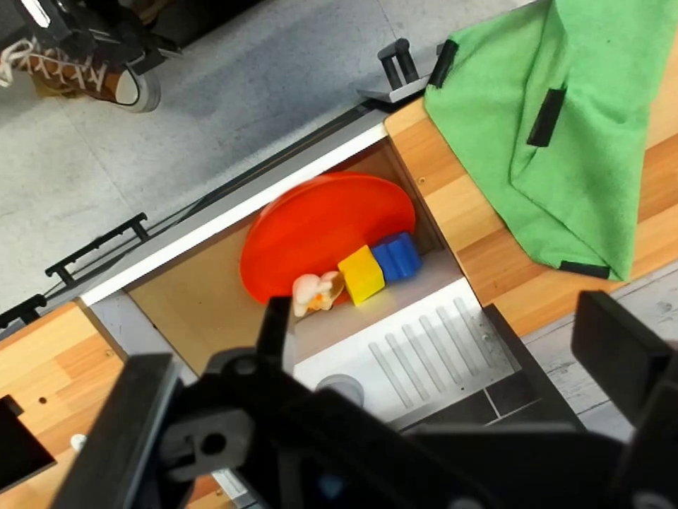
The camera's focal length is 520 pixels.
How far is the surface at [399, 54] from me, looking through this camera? About 58 cm
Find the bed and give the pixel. Not in this picture
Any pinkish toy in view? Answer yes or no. Yes
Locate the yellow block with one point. [359, 275]
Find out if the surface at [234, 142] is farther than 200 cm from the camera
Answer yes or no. No
